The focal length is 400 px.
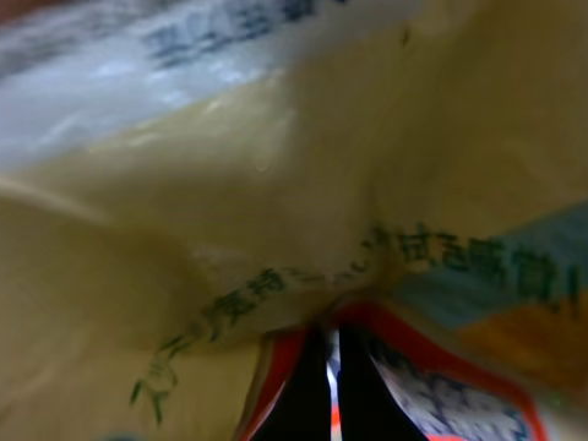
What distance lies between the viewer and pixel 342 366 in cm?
7.3

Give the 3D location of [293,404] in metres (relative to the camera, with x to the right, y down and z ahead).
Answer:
(0.000, 0.028, 0.061)

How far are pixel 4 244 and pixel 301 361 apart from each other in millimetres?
86

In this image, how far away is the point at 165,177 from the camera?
4.13 inches

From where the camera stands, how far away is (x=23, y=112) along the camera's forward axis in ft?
0.32

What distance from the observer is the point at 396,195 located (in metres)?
0.11

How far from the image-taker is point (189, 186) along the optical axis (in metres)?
0.11

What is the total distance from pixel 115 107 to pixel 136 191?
22 mm

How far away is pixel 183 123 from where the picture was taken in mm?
100

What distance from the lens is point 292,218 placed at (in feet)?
0.35

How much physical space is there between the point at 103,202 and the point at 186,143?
29 millimetres

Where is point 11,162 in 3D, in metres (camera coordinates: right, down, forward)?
(-0.070, -0.014, 0.102)

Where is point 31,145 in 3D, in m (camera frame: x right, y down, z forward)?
(-0.064, -0.018, 0.101)

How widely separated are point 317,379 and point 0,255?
3.62 inches

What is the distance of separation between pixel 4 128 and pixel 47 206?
0.069 ft

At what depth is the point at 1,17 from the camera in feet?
0.29

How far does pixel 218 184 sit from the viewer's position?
10.5 centimetres
